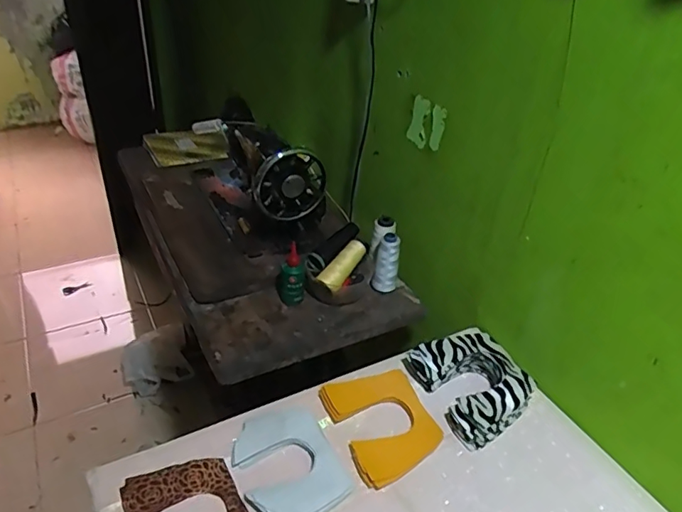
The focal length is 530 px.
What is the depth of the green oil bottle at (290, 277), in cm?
91.2
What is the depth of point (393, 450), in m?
0.703
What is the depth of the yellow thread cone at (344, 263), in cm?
93.9
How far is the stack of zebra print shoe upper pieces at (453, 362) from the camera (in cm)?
77.2
